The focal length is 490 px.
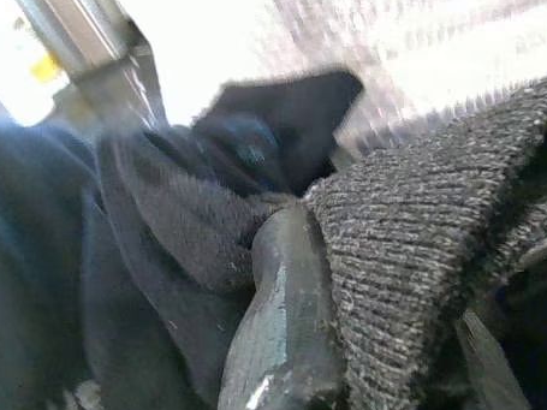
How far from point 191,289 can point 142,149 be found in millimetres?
38

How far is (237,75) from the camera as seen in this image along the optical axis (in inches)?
10.23

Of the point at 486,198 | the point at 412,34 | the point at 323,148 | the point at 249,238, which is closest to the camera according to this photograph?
the point at 486,198

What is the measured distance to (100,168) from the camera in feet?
0.422

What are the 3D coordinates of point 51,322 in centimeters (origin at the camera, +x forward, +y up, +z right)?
(12.5, -2.9, -5.5)

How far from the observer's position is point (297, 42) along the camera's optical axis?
246 mm

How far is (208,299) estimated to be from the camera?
11.1 cm

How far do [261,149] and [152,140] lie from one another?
0.172 feet

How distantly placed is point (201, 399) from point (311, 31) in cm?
18.6

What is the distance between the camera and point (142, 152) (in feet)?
0.408

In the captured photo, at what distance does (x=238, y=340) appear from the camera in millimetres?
69

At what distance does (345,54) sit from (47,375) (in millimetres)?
201

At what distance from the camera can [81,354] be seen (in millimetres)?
127

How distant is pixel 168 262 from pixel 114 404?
0.128ft

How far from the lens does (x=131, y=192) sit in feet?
0.397

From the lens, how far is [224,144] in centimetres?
16.2

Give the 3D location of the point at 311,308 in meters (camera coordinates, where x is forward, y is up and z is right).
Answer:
(0.061, -0.013, 0.005)

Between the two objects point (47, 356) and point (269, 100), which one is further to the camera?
point (269, 100)

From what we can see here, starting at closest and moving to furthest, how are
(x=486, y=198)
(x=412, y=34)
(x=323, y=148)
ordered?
(x=486, y=198)
(x=323, y=148)
(x=412, y=34)

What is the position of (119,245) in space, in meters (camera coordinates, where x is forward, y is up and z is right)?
(0.125, -0.010, -0.039)

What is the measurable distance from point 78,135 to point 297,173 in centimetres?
8.2

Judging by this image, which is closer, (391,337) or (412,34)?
(391,337)

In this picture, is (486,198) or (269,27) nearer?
(486,198)
